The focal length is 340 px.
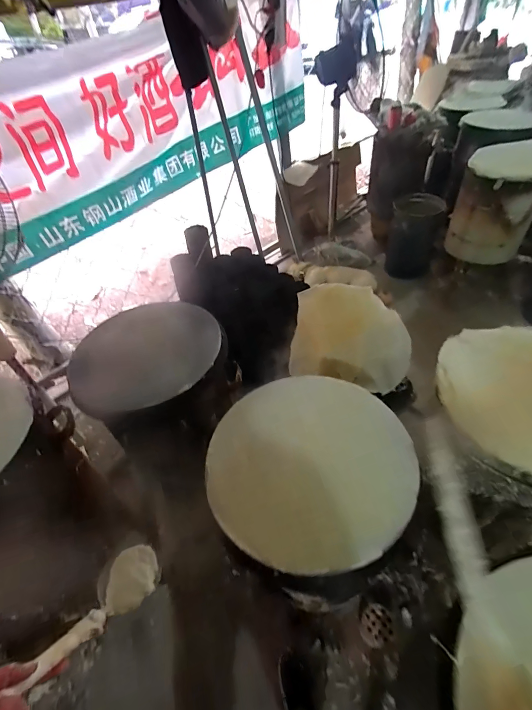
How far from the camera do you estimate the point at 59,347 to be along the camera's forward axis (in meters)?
2.01

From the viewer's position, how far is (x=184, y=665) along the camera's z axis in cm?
106.8

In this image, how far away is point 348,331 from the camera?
3.670 ft

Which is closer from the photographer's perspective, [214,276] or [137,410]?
[137,410]

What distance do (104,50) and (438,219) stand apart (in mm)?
2075

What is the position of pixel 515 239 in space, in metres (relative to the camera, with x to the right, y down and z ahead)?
(1.353, -0.625, 1.841)

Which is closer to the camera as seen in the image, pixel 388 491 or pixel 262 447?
pixel 388 491

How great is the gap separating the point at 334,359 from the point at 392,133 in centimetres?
187.1

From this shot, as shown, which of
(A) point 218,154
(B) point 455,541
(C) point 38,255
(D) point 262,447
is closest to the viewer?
(B) point 455,541

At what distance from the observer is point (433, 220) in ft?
7.02

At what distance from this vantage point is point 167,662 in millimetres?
1079

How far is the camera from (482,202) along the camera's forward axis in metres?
1.70

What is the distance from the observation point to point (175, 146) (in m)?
1.95

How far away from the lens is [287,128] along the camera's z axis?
2487 millimetres

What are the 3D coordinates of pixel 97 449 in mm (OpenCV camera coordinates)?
(-791, 442, 1596)

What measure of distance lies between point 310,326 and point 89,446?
46.75 inches

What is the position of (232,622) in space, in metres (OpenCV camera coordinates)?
(-0.111, 0.897, 1.139)

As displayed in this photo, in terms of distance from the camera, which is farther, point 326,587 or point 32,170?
point 32,170

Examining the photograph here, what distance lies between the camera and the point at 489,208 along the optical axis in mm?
1712

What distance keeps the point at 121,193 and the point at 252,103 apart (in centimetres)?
112.3

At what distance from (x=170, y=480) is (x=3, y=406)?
464mm

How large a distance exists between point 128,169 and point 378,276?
1.71 m

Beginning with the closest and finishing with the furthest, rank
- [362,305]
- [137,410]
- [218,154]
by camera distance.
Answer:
[137,410], [362,305], [218,154]
